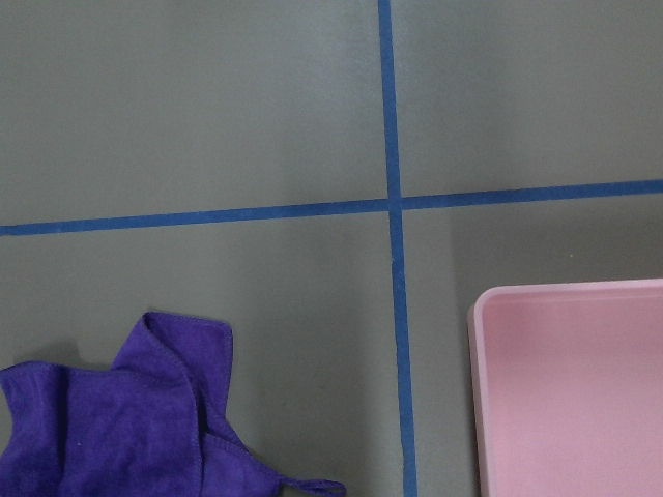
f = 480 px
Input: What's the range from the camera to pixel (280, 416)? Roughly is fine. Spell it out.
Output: Thirty-eight centimetres
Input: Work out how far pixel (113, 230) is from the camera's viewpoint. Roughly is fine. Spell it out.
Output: Forty-one centimetres
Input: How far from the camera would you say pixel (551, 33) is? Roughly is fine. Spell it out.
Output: Thirty-seven centimetres
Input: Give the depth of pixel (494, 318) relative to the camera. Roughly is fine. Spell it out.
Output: Thirty-five centimetres
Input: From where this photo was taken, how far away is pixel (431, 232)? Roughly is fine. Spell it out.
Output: Thirty-seven centimetres
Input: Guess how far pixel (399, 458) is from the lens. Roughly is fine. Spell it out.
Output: Thirty-six centimetres
